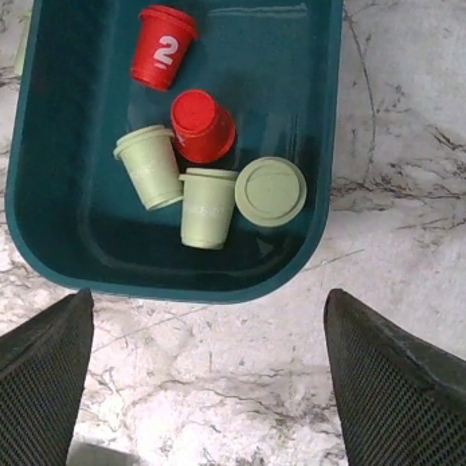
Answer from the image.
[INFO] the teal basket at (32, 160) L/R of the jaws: left
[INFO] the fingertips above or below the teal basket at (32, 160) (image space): below
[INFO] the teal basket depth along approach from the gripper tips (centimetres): 13.5
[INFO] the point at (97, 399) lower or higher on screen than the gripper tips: lower
